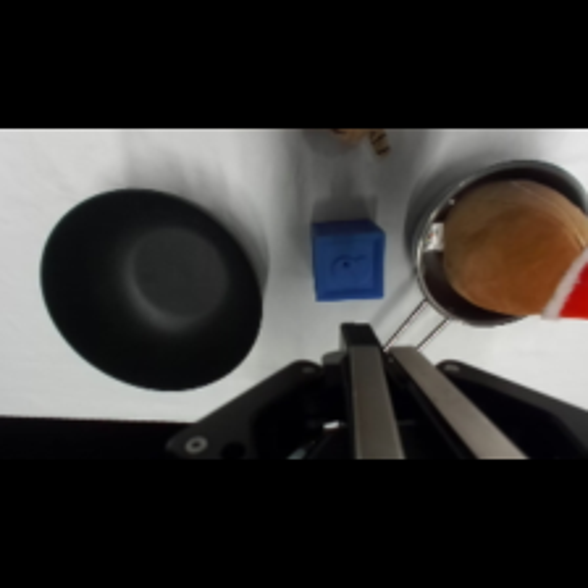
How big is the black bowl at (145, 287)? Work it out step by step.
True size ≈ 17.4 cm
Edges: (72, 211), (229, 369)
Size in pixels = √((229 − 72)² + (369 − 211)²) = 223 px
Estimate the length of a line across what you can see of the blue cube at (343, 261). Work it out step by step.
True size ≈ 5.5 cm
Edges: (313, 261), (381, 261)
Size in pixels = 381 − 313 = 68 px
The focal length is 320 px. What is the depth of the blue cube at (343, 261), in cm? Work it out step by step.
Depth = focal length × true size / size in pixels = 320 × 5.5 / 68 = 25.9 cm
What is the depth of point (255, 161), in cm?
27.2
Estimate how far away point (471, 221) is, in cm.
24.4
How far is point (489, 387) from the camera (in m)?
0.10
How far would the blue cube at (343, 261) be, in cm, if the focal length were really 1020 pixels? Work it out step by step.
Depth = focal length × true size / size in pixels = 1020 × 5.5 / 68 = 82.5 cm
